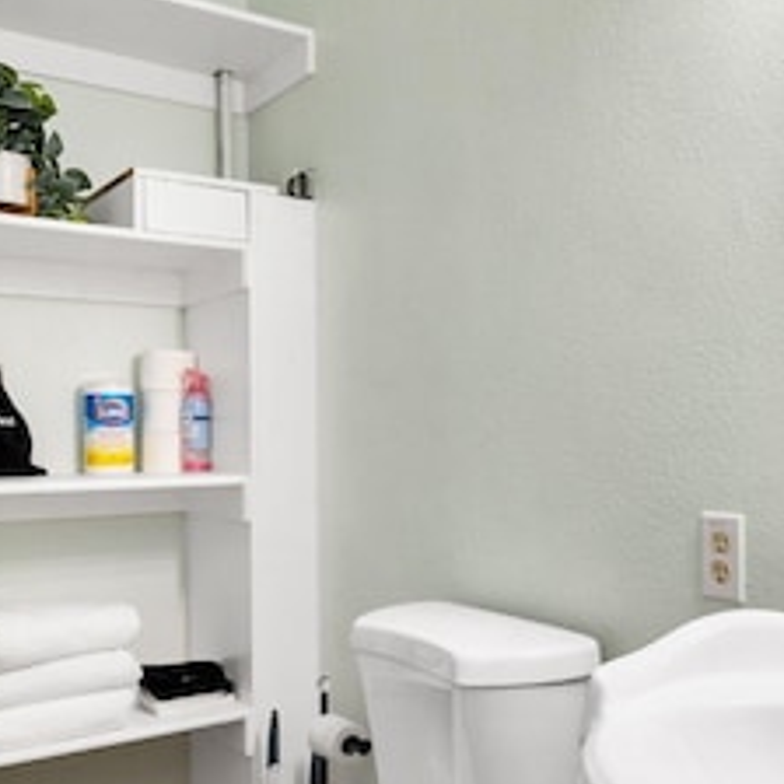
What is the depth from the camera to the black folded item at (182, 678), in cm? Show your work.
Edges: (140, 686), (232, 677)
Real size across the view ≈ 19.4 cm
Size in the image = √((232 - 140)² + (686 - 677)²) = 92 px
Focal length ≈ 980 px
Depth = focal length · real size / size in the image = 980 · 19.4 / 92 = 206.7 cm
